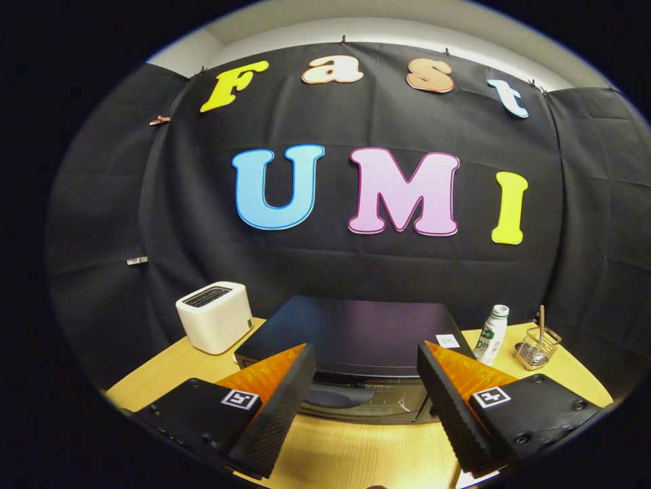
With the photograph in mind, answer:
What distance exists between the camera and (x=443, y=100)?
23.02 inches

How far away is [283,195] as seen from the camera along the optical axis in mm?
712

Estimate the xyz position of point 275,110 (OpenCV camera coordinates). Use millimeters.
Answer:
(-215, -564, 669)

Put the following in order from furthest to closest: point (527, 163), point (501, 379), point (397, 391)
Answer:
point (527, 163) → point (397, 391) → point (501, 379)

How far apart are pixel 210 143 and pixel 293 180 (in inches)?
17.01

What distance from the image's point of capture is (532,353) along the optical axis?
0.288m

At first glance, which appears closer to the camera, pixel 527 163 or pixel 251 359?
pixel 251 359

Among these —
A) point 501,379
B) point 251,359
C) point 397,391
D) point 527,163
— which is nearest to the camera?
point 501,379

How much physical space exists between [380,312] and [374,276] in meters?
0.354

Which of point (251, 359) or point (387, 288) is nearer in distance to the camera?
point (251, 359)

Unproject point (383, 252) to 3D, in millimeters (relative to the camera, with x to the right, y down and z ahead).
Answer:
(185, 31, 694)

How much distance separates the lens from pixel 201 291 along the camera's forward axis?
21.12 inches

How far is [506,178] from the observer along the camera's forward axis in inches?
23.16

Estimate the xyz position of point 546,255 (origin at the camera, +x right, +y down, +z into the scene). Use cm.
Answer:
(92.0, 3.9, 59.0)

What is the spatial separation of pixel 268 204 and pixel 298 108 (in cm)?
41.7

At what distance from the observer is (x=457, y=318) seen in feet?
2.248

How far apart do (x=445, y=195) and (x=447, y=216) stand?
0.082 metres

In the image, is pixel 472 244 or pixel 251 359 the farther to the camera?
pixel 472 244

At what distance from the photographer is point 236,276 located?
766mm

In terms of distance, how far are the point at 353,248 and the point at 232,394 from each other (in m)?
0.656

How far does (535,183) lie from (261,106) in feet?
3.763

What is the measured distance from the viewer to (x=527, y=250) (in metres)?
0.608

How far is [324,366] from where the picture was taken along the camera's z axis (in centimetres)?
22.7
